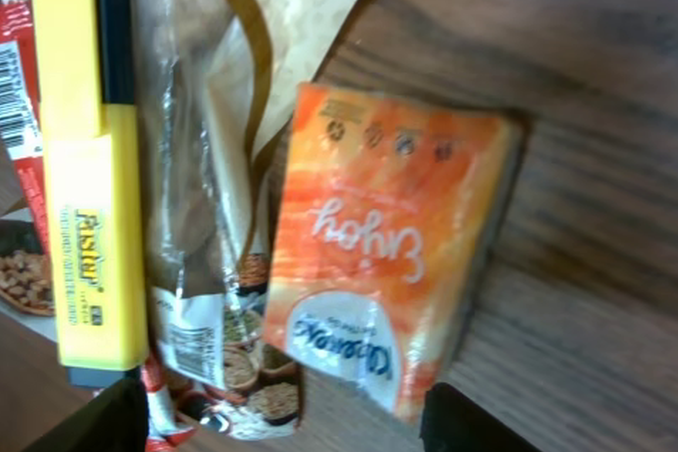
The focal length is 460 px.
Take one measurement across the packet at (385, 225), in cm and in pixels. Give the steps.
Physical size ≈ 7.0 cm
Endpoints: (354, 381), (410, 103)
Apparent size = √((410 − 354)² + (381 − 103)²) = 284 px
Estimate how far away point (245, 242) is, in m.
0.140
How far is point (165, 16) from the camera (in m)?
0.113
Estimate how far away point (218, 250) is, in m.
0.138
